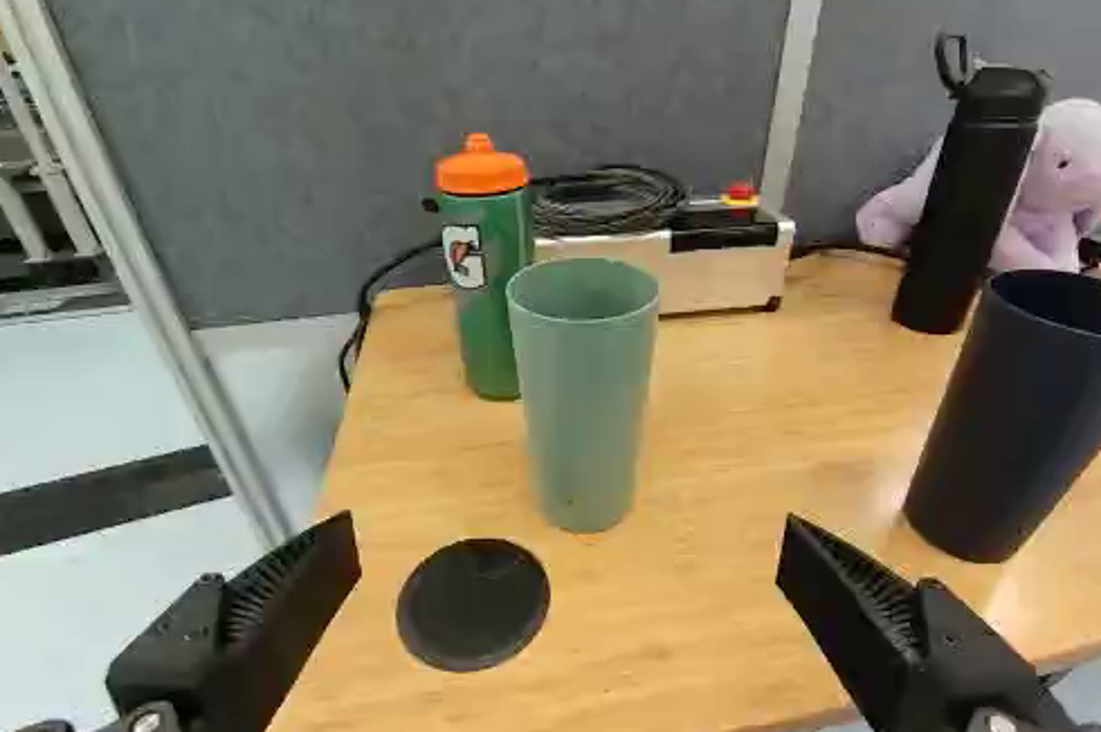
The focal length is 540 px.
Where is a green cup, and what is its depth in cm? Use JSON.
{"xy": [598, 389], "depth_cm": 29.4}
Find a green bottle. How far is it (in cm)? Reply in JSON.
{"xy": [484, 183], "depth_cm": 40.0}
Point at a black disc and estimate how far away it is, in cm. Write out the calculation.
Position in the image: (472, 602)
Opposite edges: (398, 605), (547, 605)
Apparent size = 547 - 398 = 149 px
Physical size ~ 9.2 cm
Depth = focal length * physical size / apparent size = 540 * 9.2 / 149 = 33.3 cm
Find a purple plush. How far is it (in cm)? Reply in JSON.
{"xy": [1072, 180], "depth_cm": 57.8}
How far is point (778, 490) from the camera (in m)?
0.403
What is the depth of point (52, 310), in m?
2.358
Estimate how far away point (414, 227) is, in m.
0.730
